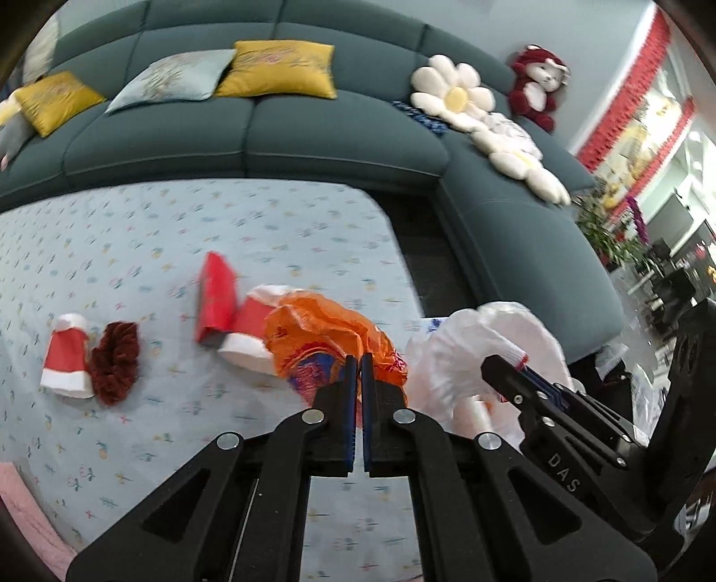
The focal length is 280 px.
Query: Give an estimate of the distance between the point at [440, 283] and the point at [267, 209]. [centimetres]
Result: My estimate is 81.0 cm.
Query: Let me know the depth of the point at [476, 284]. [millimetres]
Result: Somewhere near 790 mm.
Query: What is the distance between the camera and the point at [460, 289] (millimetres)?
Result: Around 1056 mm.
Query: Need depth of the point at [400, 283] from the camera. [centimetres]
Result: Depth: 37.7 cm.
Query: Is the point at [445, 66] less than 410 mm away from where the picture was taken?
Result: No.
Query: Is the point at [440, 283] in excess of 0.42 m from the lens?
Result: Yes.
